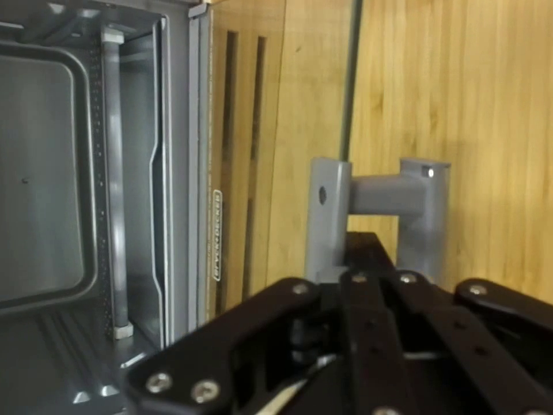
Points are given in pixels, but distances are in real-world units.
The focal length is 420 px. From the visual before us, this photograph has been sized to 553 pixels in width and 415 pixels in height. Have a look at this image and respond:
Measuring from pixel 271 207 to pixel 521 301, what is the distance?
24.1 cm

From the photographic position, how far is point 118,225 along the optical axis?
1.265ft

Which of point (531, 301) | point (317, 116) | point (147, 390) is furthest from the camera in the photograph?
point (317, 116)

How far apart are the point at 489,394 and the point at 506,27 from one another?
0.176 meters

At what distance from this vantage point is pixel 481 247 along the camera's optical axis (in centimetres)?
20.8

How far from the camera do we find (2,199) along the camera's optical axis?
1.606 feet

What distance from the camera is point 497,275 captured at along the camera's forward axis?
0.662 ft

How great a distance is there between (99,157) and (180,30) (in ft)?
0.525

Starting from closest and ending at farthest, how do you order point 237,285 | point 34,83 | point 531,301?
point 531,301 → point 237,285 → point 34,83

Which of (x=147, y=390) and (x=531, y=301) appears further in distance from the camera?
(x=531, y=301)

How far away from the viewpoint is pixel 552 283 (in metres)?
0.183

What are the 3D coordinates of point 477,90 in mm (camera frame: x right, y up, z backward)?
(98, 57, -204)

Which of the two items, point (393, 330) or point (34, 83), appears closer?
point (393, 330)

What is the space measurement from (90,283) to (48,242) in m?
0.071

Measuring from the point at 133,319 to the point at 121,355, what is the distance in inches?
1.41

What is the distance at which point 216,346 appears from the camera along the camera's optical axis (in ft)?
0.314

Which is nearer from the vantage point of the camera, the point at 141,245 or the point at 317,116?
the point at 317,116

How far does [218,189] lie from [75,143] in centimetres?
28.5

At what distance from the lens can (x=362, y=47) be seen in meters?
0.259

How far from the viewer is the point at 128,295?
41.2cm

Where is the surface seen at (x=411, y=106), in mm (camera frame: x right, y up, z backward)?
(76, 56, -235)

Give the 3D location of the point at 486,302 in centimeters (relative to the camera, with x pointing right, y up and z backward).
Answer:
(5.7, -2.6, -11.3)

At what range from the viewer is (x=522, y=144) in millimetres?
188
